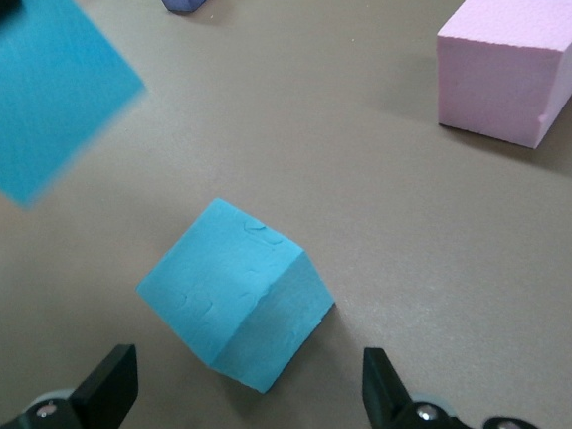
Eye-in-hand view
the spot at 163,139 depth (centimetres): 34.9
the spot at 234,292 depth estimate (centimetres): 16.2
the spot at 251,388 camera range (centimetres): 19.9
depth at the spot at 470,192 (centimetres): 22.0
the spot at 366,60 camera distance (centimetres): 31.5
